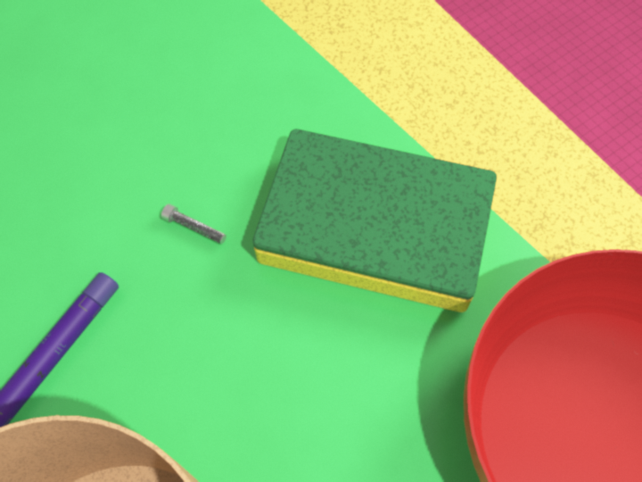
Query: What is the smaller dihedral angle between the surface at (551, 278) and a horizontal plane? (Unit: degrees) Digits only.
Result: 82
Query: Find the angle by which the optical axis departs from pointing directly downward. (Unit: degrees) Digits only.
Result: 26
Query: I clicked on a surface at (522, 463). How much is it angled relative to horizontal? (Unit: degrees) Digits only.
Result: 0
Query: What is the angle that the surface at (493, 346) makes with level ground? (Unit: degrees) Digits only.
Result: 63
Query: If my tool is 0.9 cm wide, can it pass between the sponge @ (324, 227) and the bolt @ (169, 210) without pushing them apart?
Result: yes
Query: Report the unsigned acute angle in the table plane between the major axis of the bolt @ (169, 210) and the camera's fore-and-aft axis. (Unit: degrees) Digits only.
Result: 59
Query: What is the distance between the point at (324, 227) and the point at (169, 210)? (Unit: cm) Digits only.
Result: 8.8
